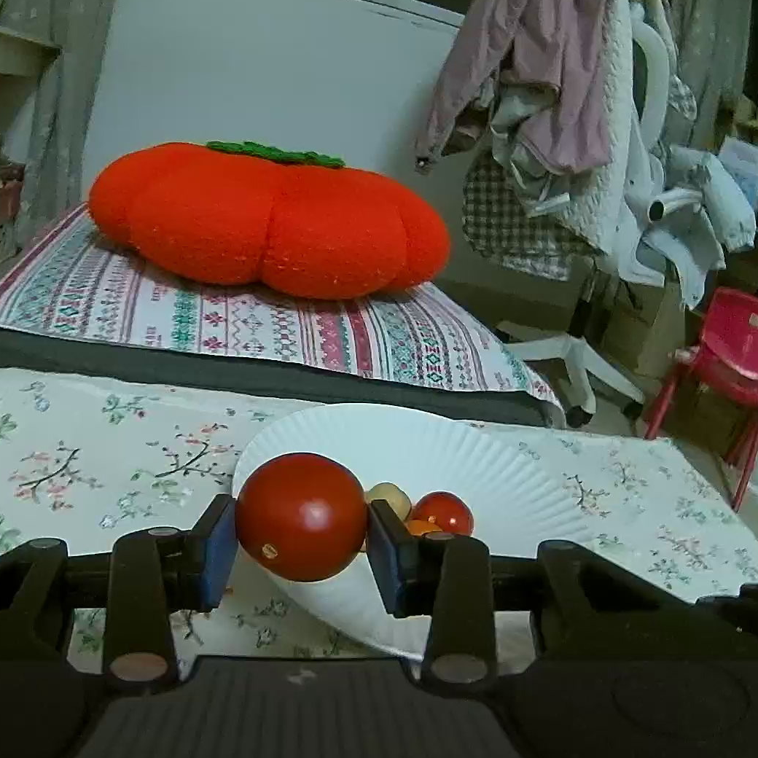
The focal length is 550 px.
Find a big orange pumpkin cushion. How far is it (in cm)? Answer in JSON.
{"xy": [270, 221], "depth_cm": 41.9}
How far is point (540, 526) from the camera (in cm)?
30.4
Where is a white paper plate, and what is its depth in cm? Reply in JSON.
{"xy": [492, 469], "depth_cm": 34.9}
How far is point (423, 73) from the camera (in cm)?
161.4
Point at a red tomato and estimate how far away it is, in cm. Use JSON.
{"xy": [302, 517], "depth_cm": 13.6}
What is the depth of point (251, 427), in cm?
38.0
